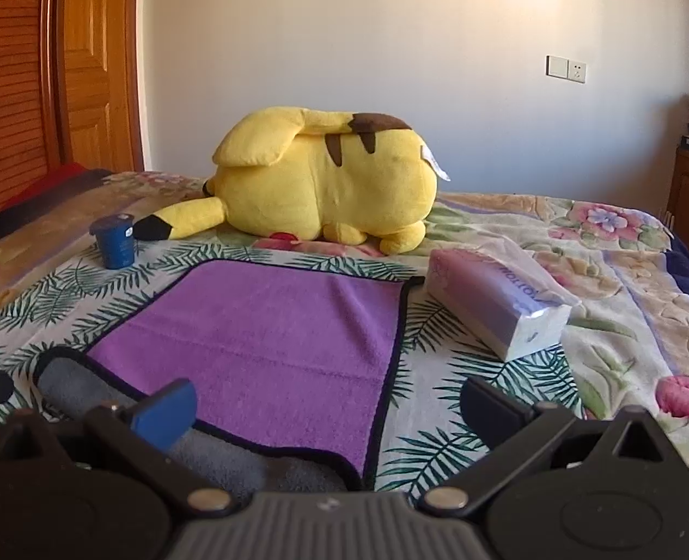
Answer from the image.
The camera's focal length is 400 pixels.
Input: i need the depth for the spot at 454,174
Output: Roughly 155.5 centimeters.
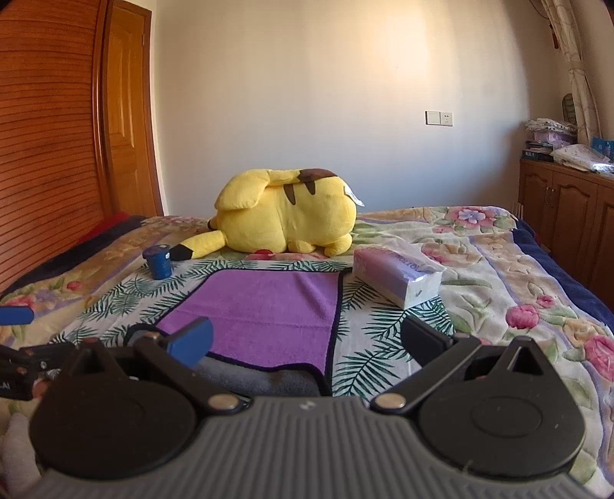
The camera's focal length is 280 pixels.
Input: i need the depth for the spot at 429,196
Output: Roughly 159.4 centimeters.
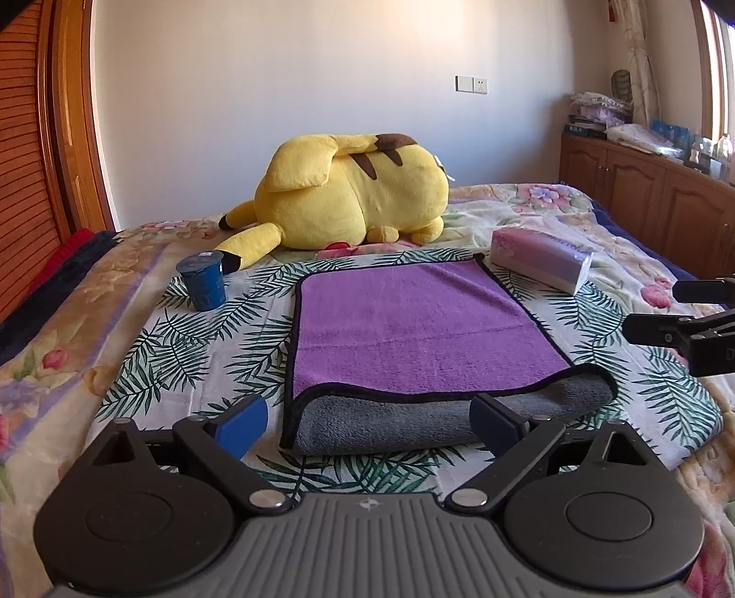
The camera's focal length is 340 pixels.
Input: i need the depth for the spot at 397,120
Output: Roughly 141.7 centimeters.
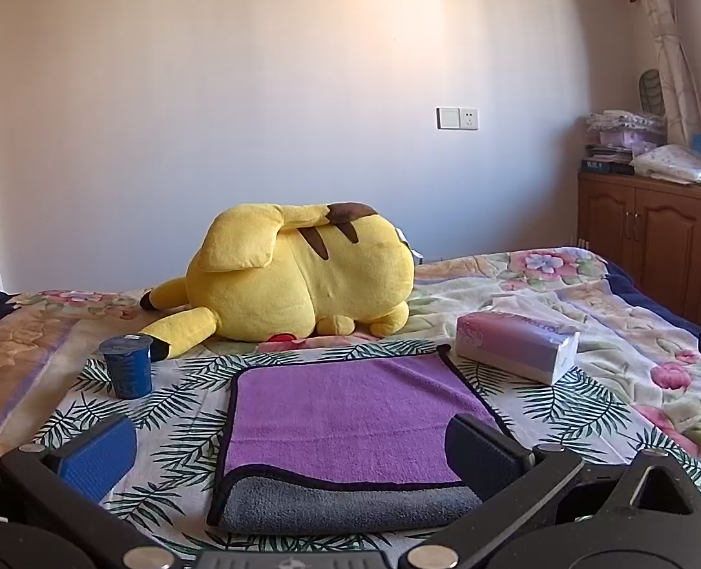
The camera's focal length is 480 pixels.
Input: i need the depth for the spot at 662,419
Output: Roughly 48.8 centimeters.
